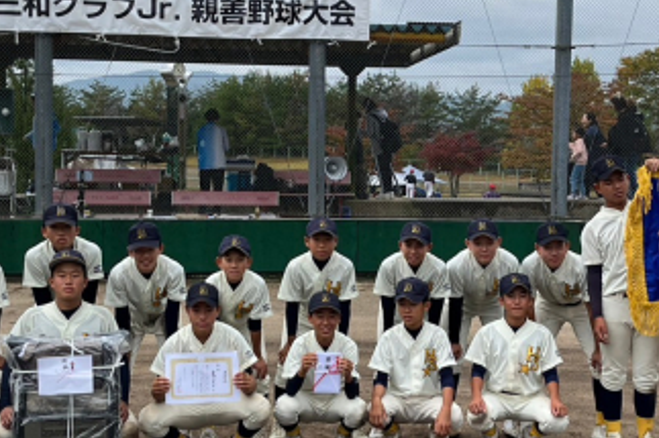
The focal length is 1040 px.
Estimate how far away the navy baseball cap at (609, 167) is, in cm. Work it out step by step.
Opposite edges: (588, 176), (623, 163)
Physical size ≈ 28.4 cm
Size in the image = √((623 - 588)² + (176 - 163)²) = 37 px
Distance = focal length · physical size / size in the image = 1040 · 28.4 / 37 = 798.3 cm
